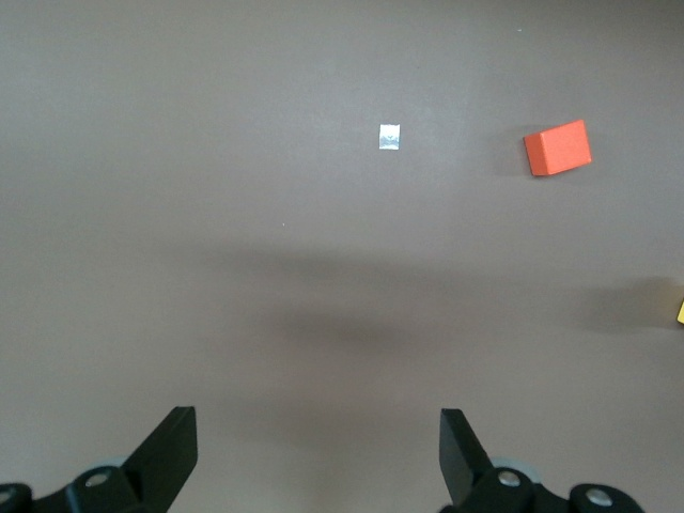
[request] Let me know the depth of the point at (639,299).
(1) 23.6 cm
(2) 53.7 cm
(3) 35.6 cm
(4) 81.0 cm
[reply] 2
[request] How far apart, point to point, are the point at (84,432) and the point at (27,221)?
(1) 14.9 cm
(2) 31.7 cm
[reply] 2
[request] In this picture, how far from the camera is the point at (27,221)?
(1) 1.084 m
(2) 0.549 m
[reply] 2
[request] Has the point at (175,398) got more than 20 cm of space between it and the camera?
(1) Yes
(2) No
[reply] 1
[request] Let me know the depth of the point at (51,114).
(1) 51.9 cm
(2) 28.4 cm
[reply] 1
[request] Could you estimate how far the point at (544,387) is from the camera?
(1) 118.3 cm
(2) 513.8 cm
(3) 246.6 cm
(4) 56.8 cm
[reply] 4
